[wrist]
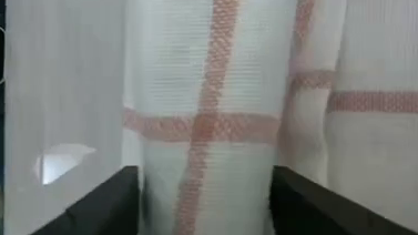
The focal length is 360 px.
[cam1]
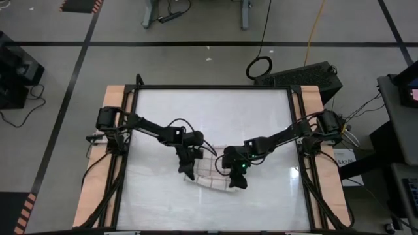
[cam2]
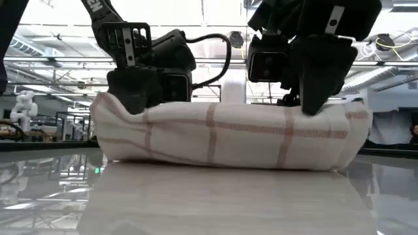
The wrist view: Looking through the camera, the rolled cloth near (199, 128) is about 0.096 metres away.
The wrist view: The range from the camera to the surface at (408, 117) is 0.115 metres.
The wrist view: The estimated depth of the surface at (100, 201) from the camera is 0.077 metres.
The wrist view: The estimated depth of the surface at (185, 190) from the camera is 0.097 metres.
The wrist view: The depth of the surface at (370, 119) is 0.121 metres.
